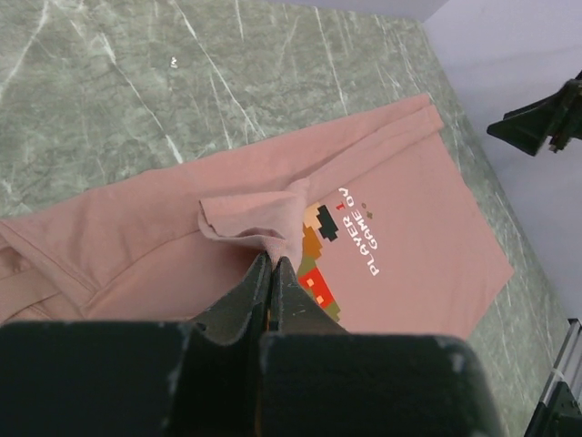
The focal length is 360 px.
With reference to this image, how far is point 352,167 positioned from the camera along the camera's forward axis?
46.1cm

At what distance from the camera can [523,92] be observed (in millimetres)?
671

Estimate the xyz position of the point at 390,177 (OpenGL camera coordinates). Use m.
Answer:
(0.144, 0.061, -0.507)

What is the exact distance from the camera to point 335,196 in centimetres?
43.0

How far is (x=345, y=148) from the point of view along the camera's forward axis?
46.7 centimetres

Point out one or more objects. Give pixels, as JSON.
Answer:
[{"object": "t-shirt", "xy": [264, 214]}]

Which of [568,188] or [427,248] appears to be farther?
[568,188]

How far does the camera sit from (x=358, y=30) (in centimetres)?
58.8

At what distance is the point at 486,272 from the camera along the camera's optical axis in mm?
581

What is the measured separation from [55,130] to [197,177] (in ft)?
0.383

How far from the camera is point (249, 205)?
321 mm

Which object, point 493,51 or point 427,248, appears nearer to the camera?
point 427,248

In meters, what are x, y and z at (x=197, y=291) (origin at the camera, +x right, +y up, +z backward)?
(-0.076, -0.059, -0.296)

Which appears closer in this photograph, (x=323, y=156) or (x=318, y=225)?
(x=318, y=225)

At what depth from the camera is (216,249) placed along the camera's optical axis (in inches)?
12.38

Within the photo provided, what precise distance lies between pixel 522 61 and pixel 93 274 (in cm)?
78.7

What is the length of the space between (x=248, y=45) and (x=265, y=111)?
91mm

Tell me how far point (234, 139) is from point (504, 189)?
618mm
